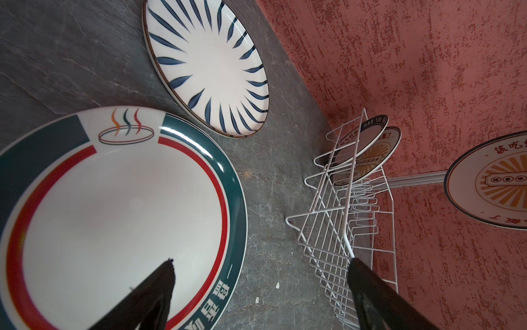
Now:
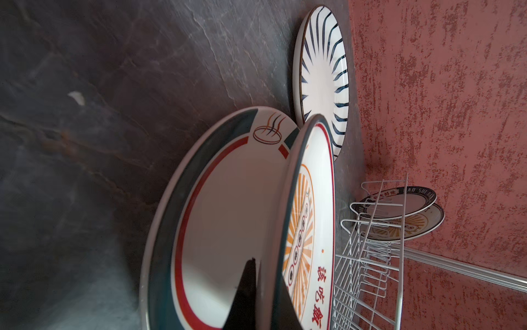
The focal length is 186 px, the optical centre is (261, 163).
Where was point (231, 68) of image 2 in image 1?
[46, 84]
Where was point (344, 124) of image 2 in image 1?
[265, 87]
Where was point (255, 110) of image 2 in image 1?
[74, 118]
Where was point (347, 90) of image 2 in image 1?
[256, 51]
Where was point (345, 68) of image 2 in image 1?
[243, 30]
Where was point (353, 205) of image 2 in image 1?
[317, 160]
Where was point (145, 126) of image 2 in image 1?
out of view
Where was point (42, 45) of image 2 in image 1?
out of view
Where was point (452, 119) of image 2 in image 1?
[382, 37]
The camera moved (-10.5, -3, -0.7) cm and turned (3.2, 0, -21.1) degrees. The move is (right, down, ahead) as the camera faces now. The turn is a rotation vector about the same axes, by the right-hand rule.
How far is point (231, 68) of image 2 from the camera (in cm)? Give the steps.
Same point in image 1: (46, 84)
Lens distortion: small, but non-square pixels can throw off triangulation
Depth by eye ≈ 14.8 cm
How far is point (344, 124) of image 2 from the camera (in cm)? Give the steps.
Same point in image 1: (265, 87)
Lens distortion: small
With the camera's turn undone = (265, 87) rotated by (-3.2, 0, 21.1) degrees = (290, 105)
Parallax in x = 290 − 344 = -54 px
Pixels from centre = 290 − 261 = 29 px
Depth = (focal length × move right − pixels from centre × move ahead) / parallax = (186 × (-10.5) − 29 × (-0.7)) / (-54) = (-1953 − (-20.3)) / (-54) = -1932.7 / (-54) = 35.8 cm
